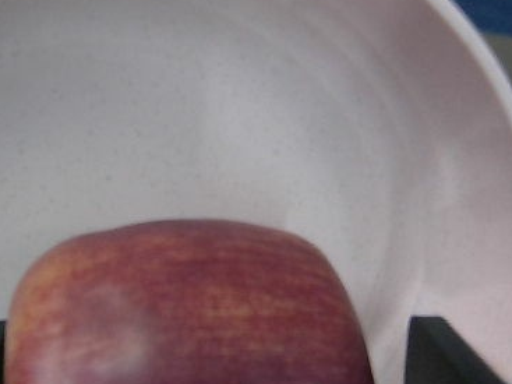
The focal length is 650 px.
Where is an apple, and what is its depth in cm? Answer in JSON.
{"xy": [189, 369], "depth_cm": 10.7}
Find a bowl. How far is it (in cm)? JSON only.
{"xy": [9, 50], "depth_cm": 14.4}
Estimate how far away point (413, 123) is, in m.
0.138
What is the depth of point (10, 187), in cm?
15.9
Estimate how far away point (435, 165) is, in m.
0.142
